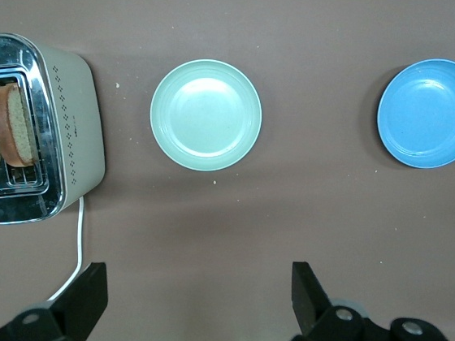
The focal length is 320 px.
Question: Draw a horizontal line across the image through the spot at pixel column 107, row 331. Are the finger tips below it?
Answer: No

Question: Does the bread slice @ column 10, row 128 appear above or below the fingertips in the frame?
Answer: Above

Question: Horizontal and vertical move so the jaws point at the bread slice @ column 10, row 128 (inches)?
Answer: Left: 9.4 in, up: 2.7 in

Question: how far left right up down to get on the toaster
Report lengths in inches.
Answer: Left: 8.4 in, up: 5.4 in

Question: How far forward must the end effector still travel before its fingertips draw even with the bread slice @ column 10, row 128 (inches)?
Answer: 8.4 in

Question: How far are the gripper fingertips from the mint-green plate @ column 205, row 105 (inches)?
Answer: 17.3 in

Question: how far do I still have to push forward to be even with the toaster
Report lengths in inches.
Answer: 10.6 in

